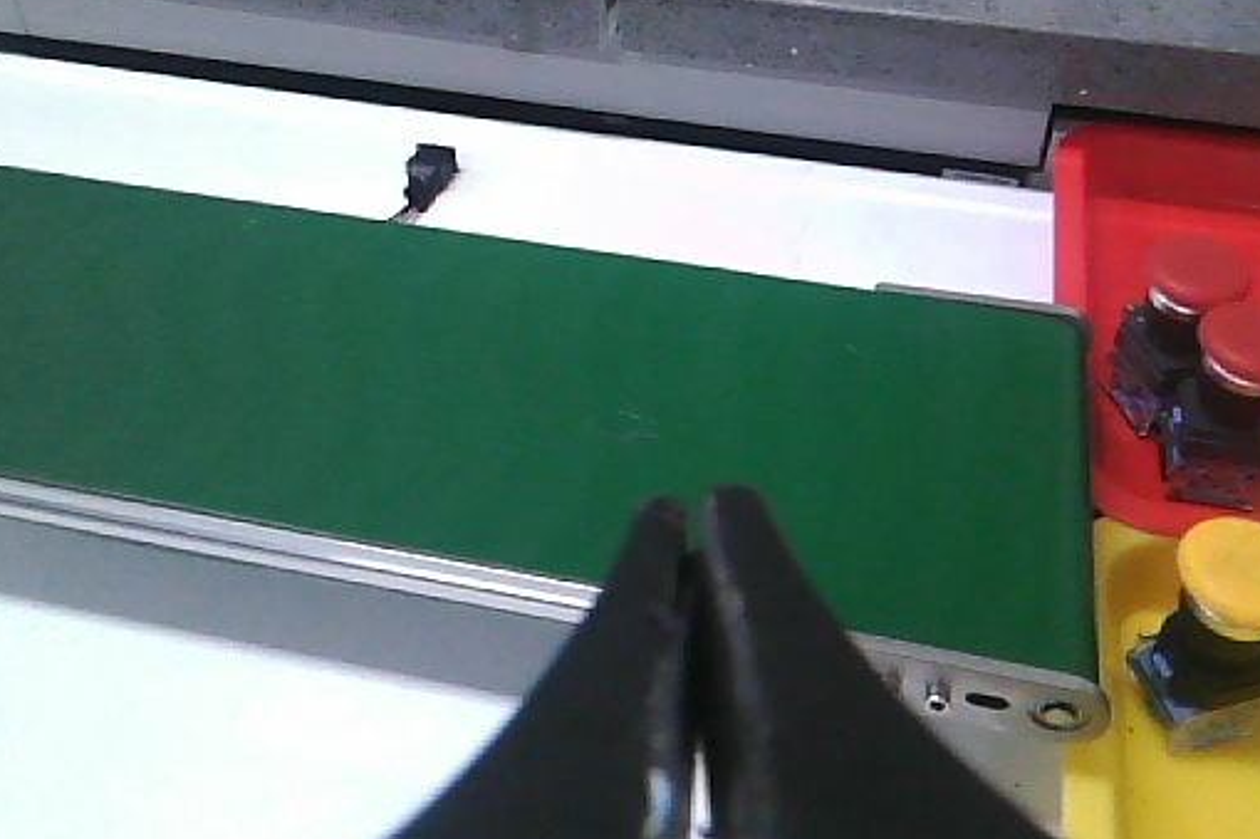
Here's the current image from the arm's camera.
Measuring in pixels up from the bottom edge of the photo, is the red button near x=1196, y=271 at a greater height than the yellow button near x=1246, y=575?
A: yes B: no
A: yes
Gust hitting the yellow button near x=1246, y=575 on its outward-facing side: would it move left or right in the photo?
A: left B: right
A: left
In a Cartesian frame with y pointing up over the image, would subtracting the y of the yellow button near x=1246, y=575 from the y of the red button near x=1196, y=271 give a positive or negative number?
A: negative B: positive
B: positive
